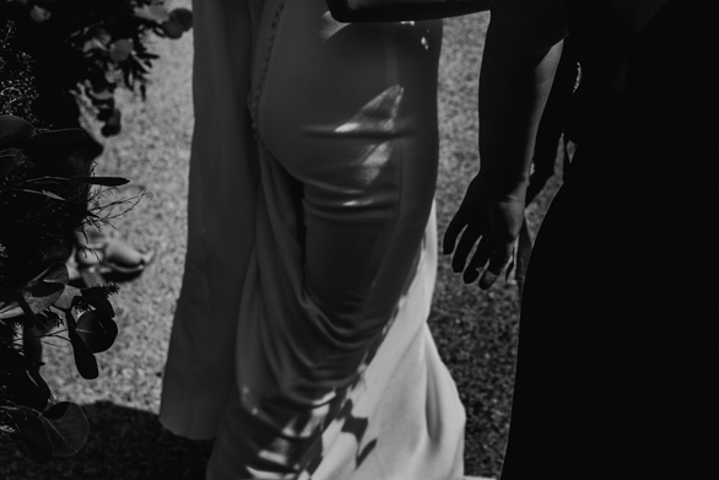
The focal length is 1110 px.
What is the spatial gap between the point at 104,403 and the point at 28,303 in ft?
6.11

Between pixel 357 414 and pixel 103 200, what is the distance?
1791 millimetres

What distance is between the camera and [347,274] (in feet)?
7.68

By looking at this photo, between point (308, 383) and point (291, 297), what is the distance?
0.64ft

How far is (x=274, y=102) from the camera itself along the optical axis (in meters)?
2.24

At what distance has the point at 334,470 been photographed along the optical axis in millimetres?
2645

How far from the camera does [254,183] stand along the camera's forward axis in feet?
8.22

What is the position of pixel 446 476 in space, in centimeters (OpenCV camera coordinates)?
(22, 60, 280)

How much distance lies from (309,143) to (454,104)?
2800 millimetres

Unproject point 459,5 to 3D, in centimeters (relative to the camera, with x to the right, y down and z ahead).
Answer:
(19, -44, 210)

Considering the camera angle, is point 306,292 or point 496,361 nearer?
point 306,292

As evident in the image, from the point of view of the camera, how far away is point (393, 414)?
2.71m

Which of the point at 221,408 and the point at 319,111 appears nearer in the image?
the point at 319,111

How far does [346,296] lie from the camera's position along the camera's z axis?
2.37 meters

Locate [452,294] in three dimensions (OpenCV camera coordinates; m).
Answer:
(0.32, 0.18, 3.77)

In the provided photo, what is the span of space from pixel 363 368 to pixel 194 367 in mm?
416

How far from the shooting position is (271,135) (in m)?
2.29

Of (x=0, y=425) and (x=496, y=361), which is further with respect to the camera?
(x=496, y=361)

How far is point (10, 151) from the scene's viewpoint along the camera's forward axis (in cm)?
157

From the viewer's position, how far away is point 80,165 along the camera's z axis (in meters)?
1.67

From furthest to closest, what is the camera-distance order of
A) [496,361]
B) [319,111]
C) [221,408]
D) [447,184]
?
[447,184] → [496,361] → [221,408] → [319,111]

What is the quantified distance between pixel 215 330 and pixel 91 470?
29.9 inches

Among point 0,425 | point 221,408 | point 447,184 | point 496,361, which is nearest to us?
point 0,425
